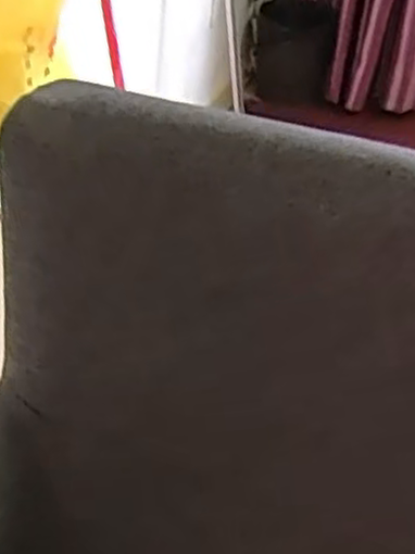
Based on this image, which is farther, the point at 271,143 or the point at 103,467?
the point at 103,467

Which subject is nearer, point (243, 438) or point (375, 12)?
point (243, 438)

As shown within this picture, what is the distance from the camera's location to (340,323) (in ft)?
1.316

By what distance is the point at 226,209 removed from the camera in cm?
40.2

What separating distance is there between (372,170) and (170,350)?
15.2 cm

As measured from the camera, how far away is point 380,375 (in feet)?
1.324

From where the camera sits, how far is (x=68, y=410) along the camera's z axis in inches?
19.23

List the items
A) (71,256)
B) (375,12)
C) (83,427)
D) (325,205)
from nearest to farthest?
(325,205) → (71,256) → (83,427) → (375,12)

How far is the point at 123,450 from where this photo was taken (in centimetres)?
49.0

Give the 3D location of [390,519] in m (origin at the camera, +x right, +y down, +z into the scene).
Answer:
(0.106, 0.140, 0.435)

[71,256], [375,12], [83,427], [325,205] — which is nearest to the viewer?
[325,205]

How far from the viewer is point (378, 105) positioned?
2658 mm

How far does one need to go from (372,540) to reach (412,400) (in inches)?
4.00

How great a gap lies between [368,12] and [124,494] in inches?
88.97

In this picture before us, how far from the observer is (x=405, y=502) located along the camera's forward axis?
42.7cm

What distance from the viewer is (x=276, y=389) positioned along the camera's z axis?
43.7 centimetres

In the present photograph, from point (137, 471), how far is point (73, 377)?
0.077m

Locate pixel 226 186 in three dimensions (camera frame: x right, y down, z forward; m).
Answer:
(0.009, -0.045, 0.400)

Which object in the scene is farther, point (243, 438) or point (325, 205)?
point (243, 438)

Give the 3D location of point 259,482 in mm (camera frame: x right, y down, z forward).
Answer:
(32, 127, 467)

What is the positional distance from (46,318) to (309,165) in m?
0.182

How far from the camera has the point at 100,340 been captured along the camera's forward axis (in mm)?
460

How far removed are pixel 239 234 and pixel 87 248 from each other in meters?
0.087
